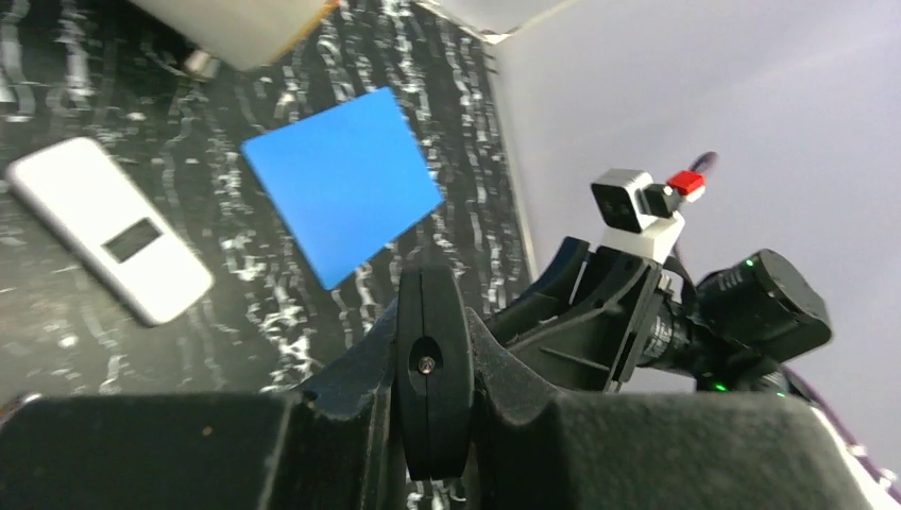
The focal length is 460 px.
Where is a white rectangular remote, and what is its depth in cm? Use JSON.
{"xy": [67, 180], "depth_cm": 29.4}
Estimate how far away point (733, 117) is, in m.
0.68
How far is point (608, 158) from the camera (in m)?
0.80
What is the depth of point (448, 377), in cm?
8.6
